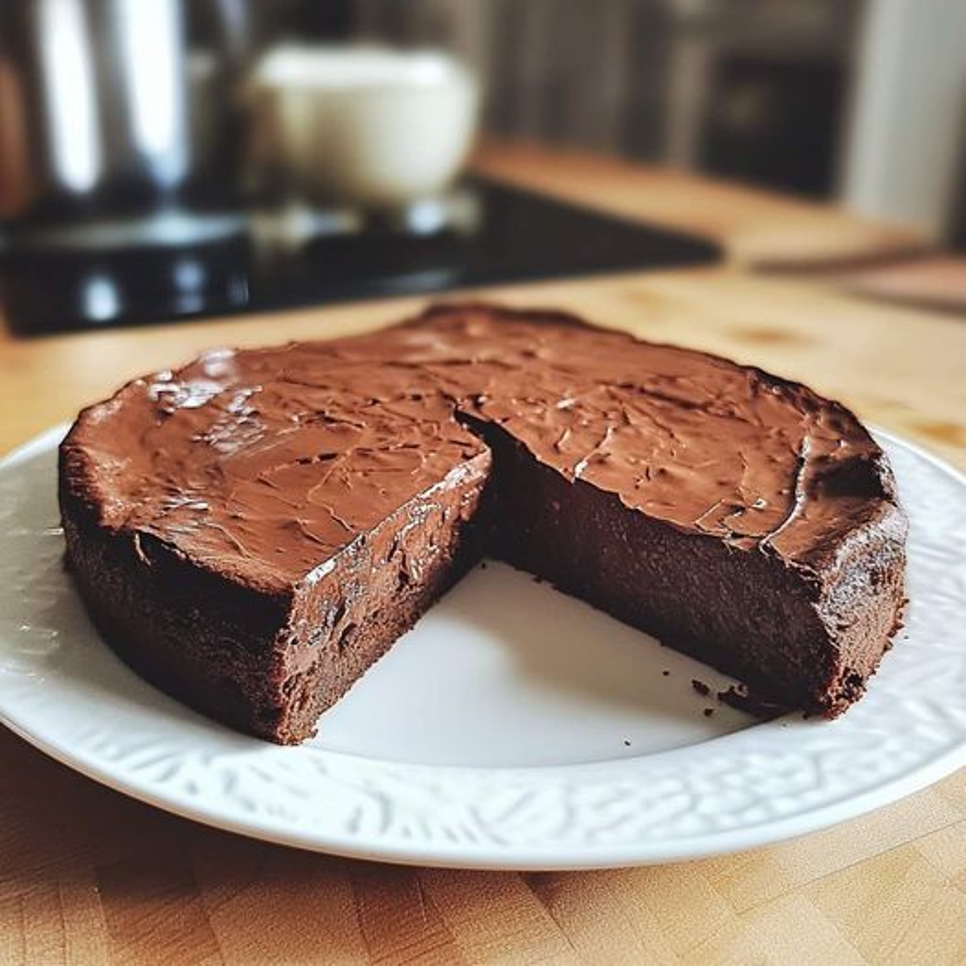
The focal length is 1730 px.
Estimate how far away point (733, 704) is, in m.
0.396
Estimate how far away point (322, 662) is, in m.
0.390
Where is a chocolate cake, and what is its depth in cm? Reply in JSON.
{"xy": [458, 474], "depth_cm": 44.0}
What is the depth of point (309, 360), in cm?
49.2
